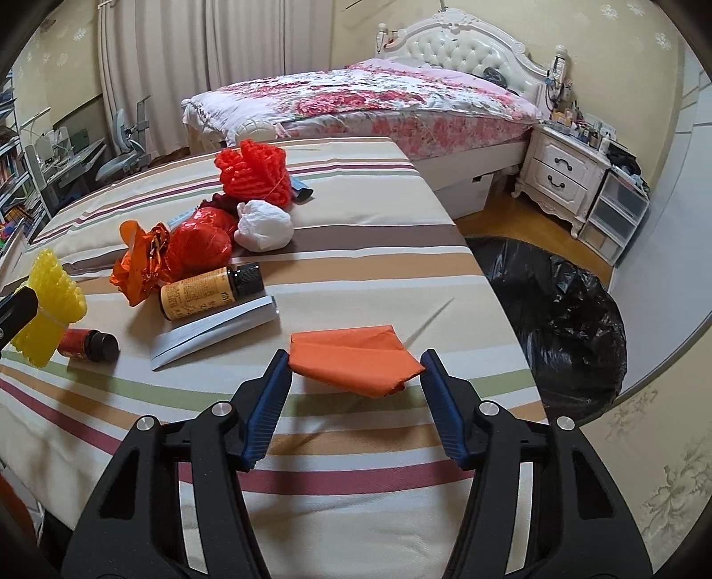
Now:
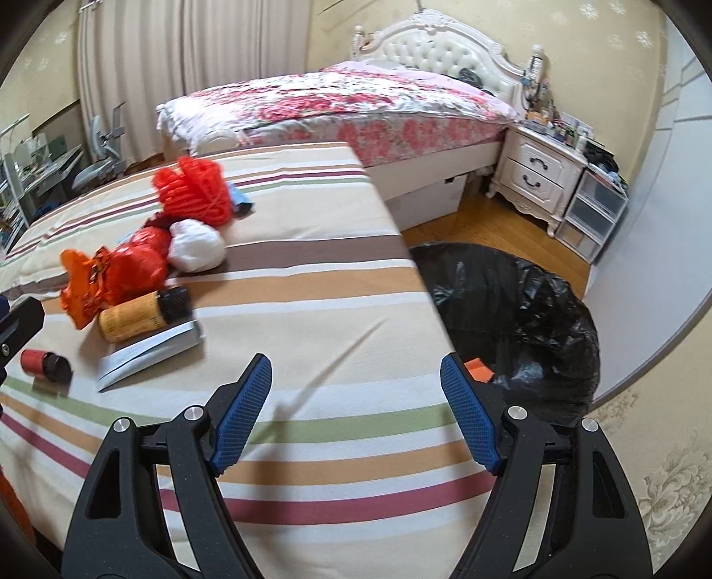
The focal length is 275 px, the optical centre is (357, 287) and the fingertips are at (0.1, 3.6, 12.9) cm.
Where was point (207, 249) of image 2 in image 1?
[279, 228]
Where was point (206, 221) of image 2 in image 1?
[271, 203]
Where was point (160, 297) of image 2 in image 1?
[230, 273]
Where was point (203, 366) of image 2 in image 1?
[279, 341]
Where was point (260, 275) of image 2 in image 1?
[331, 255]
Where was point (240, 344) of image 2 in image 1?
[316, 319]
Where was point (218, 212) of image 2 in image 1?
[279, 196]
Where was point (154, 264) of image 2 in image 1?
[224, 240]
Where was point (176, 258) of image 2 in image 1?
[246, 235]
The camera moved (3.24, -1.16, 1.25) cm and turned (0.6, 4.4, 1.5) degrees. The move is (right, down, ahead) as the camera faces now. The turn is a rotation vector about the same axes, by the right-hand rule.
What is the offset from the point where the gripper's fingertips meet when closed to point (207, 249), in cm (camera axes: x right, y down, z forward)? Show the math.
Match in image 1: (279, 228)
Lens distortion: too large to triangulate
Depth ~ 16.2 cm
Right of the camera ~ -10.0 cm
Down from the camera ~ -2.5 cm
From the fingertips = (right, down, depth) - fingertips = (-10.0, -2.5, 16.2) - (0.1, 3.6, 12.9) = (-10.1, -6.1, 3.3) cm
Between the fingers? no
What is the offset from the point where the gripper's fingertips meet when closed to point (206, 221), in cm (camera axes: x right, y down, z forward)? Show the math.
Match in image 1: (271, 203)
Lens distortion: too large to triangulate
Depth ~ 20.6 cm
Right of the camera ~ -13.0 cm
Down from the camera ~ -5.6 cm
From the fingertips = (right, down, depth) - fingertips = (-13.0, -5.6, 20.6) - (0.1, 3.6, 12.9) = (-13.1, -9.2, 7.7) cm
Between the fingers? no
